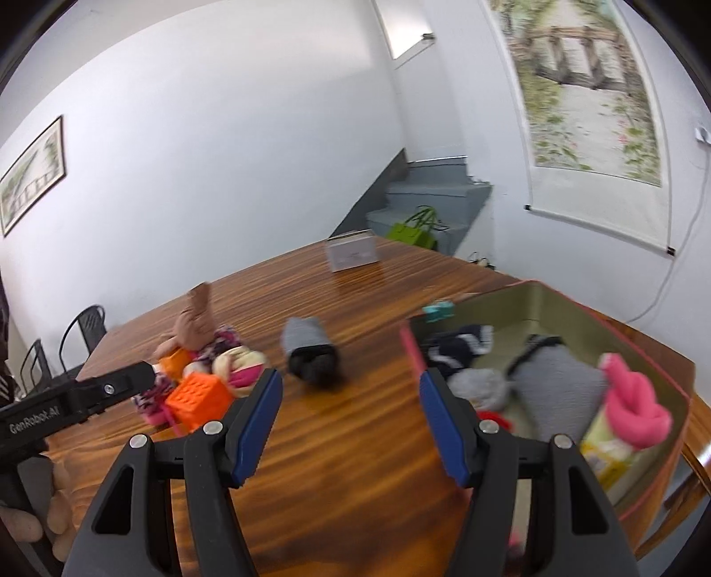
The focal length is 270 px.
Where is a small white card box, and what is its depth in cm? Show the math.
Pixel: (353, 253)
Edges: (326, 256), (376, 244)
Size in pixels = √((376 - 326)² + (256 - 244)²) = 51 px
True size ≈ 11.0 cm
Distance = focal length × true size / size in pixels = 270 × 11.0 / 51 = 58.2 cm
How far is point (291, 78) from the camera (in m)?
1.48
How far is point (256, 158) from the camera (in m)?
1.66
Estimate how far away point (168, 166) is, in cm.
144.7
